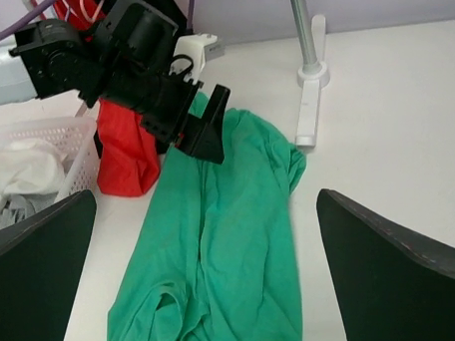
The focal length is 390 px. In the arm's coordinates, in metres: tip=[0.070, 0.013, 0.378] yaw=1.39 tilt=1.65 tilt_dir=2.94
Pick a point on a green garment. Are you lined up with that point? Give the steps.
Green garment: pixel (205, 314)
Spot straight below the gripper: below the picture
Error right in the picture ~ -0.098 m
Error up in the picture ~ 0.091 m
Picture right, in the arm's axes = (cos(yaw), sin(yaw)) = (cos(1.39), sin(1.39)) = (0.180, 0.984)
Picture up, in the arm's axes = (-sin(yaw), cos(yaw)) = (-0.984, 0.180)
Move = error right * picture right + error up * picture up = -0.098 * (0.180, 0.984) + 0.091 * (-0.984, 0.180) = (-0.107, -0.080) m
Target = tip + move = (0.070, 0.013) + (-0.107, -0.080) = (-0.037, -0.067) m
Length of the move = sqrt((-0.107)**2 + (-0.080)**2) = 0.134 m
Lined up (within 0.02 m)? 0.134 >= 0.02, so no
